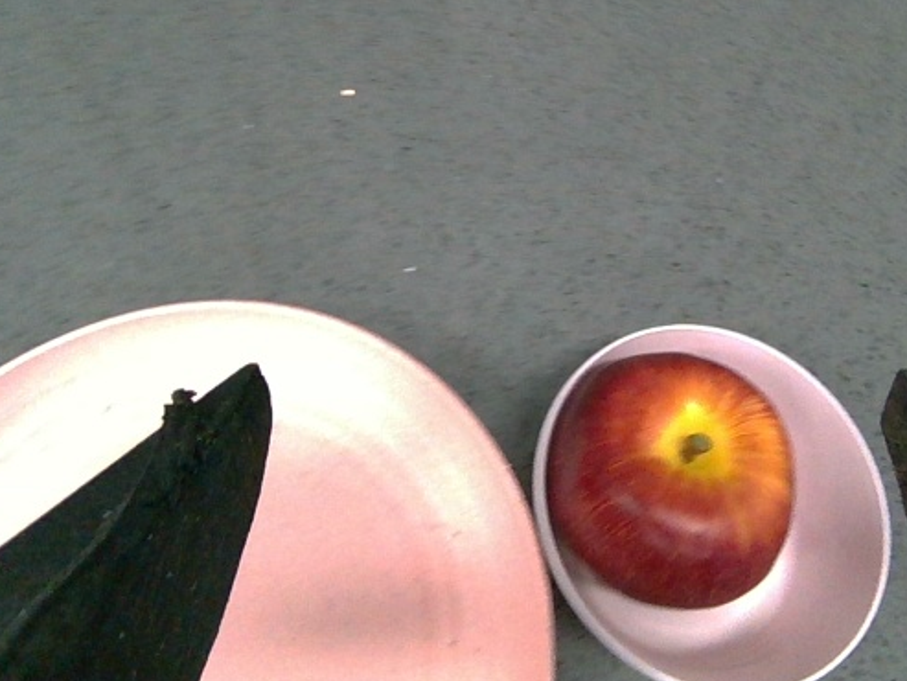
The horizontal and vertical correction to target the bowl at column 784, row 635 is 3.2 inches to the right and 6.3 inches down.
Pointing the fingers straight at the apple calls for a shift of 1.6 inches to the right and 3.9 inches down.
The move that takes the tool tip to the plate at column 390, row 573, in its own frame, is 1.9 inches to the left, 6.1 inches down and 3.4 inches forward.
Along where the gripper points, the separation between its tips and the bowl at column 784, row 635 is 2.6 inches.
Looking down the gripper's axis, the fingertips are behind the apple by 3.1 inches.
